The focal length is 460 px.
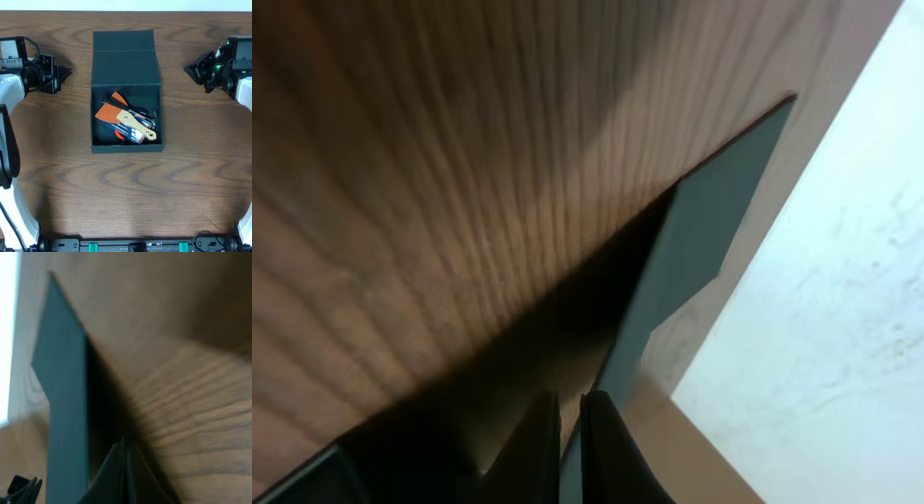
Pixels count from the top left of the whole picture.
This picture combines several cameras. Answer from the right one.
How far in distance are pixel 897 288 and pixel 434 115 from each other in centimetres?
36.9

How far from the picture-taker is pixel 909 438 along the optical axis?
44.2 centimetres

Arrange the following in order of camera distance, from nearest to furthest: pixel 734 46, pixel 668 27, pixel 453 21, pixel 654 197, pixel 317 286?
pixel 453 21 < pixel 317 286 < pixel 668 27 < pixel 734 46 < pixel 654 197

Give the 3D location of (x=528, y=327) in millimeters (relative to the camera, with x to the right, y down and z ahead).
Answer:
(-27, 35, 207)

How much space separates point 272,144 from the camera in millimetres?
74

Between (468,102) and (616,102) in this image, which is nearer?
(468,102)

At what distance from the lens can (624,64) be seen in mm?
122

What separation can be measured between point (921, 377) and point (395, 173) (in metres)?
0.44

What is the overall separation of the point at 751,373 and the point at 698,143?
517 millimetres

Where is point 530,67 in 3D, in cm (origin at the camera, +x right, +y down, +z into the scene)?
(-1.3, -4.1, 10.1)

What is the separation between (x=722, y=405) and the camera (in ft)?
2.58

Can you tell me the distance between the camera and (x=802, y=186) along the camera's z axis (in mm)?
361

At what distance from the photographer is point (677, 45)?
132 mm

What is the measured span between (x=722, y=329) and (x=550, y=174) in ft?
1.76

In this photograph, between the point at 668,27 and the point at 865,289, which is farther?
the point at 865,289

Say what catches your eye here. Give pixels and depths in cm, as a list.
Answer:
- container [704,230]: 26.9 cm
- table [334,167]: 8.4 cm

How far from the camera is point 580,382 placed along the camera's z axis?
1.146ft

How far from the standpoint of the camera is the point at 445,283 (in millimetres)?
137
